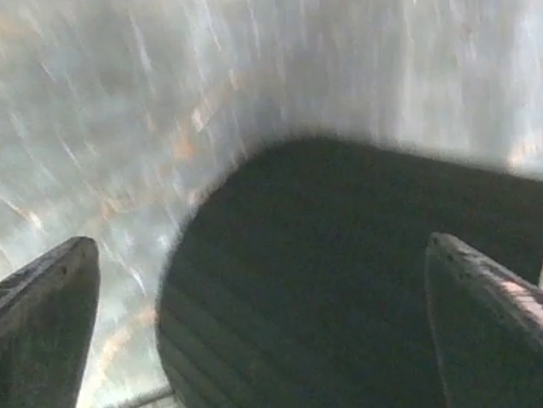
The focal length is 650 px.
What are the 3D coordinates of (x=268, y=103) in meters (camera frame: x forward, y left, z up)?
(0.343, 0.002, 0.054)

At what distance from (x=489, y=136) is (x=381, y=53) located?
15.3 centimetres

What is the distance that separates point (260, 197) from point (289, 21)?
0.314 ft

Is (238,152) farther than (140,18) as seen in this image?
Yes

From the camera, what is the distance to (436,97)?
43.8 centimetres

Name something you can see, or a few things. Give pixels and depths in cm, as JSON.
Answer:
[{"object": "trash bin", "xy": [327, 334], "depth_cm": 24.7}]

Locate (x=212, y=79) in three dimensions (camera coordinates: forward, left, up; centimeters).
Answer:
(31.5, 2.9, 6.1)

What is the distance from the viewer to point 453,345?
0.125 meters

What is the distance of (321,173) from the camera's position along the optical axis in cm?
30.8

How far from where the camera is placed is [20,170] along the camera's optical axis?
0.267 metres

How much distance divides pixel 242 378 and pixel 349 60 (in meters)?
0.192

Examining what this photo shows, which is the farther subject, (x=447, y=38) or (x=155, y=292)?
(x=447, y=38)

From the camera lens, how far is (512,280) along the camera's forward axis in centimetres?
11.3

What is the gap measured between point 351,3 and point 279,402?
8.65 inches

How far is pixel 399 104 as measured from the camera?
1.359 feet

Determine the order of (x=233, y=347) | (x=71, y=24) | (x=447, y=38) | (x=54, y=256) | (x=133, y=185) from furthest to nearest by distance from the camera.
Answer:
(x=447, y=38), (x=133, y=185), (x=233, y=347), (x=71, y=24), (x=54, y=256)

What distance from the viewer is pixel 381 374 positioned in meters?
0.225

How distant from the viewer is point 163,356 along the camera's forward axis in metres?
0.341
